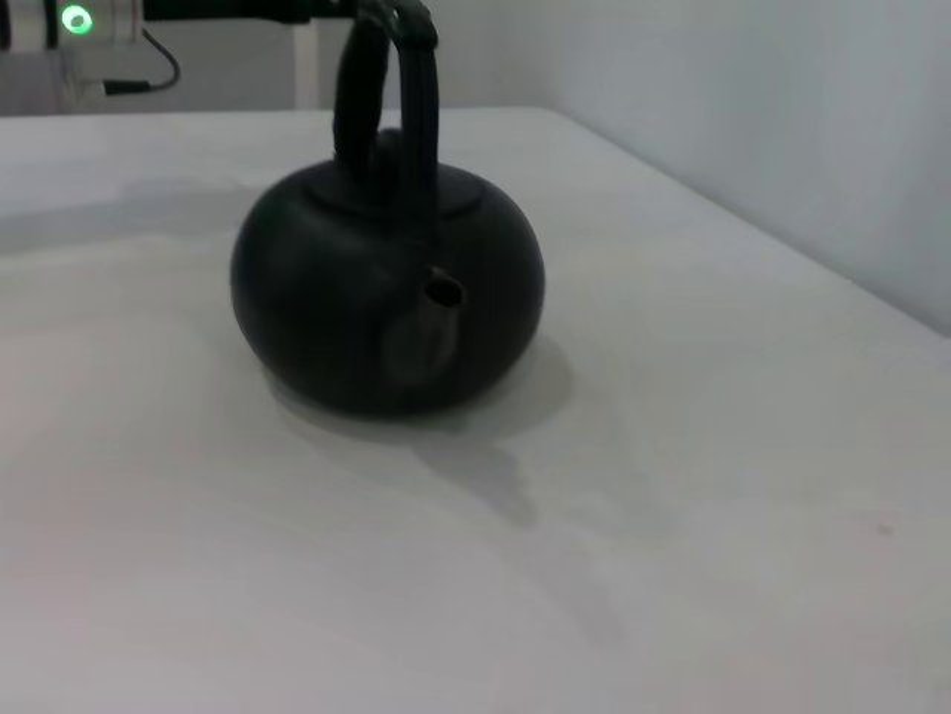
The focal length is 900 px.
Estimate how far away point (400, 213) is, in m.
0.331
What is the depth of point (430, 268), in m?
0.327
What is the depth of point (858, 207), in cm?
52.9
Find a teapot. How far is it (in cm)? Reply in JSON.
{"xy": [390, 305], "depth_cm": 32.1}
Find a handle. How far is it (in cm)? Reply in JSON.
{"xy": [421, 127], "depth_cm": 31.8}
